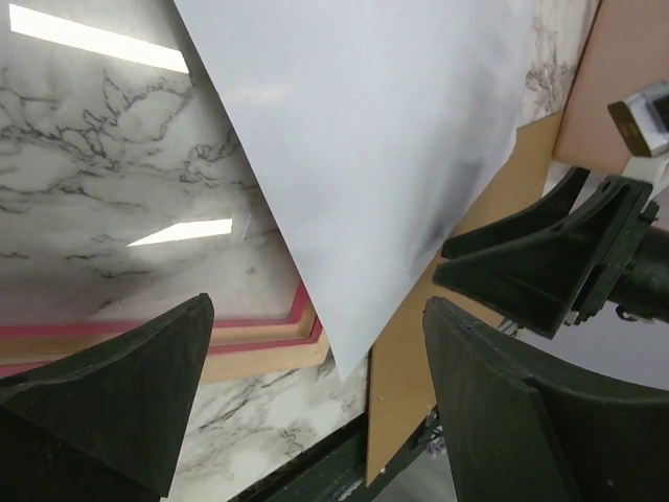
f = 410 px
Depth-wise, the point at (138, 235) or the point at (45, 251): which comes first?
The point at (45, 251).
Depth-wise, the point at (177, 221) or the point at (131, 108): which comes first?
The point at (131, 108).
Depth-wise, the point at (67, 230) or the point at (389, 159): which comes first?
The point at (67, 230).
